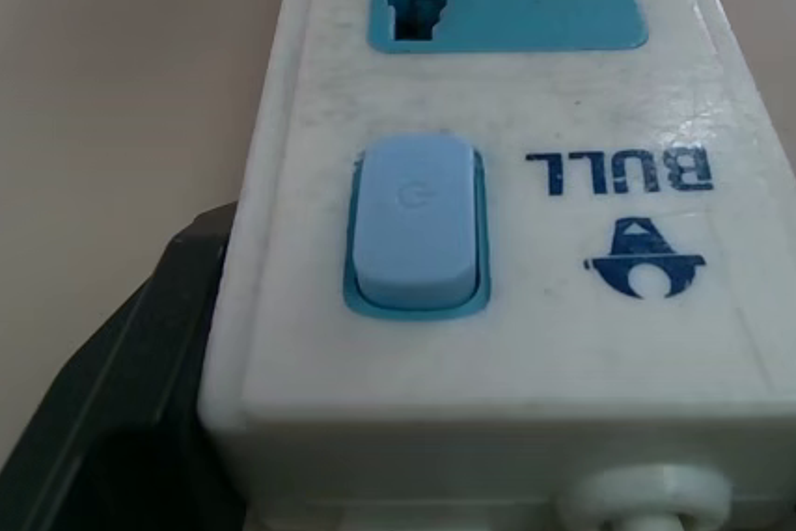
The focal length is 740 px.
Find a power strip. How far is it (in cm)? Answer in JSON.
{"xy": [530, 297], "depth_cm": 6.3}
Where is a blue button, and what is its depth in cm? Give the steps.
Position in the image: (414, 250)
Edge pixels: (355, 222), (476, 222)
Apparent size = 476 - 355 = 121 px
True size ≈ 1.1 cm
Distance = focal length × true size / apparent size = 740 × 1.1 / 121 = 6.7 cm
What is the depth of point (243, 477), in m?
0.066
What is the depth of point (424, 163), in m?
0.070
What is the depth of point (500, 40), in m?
0.085
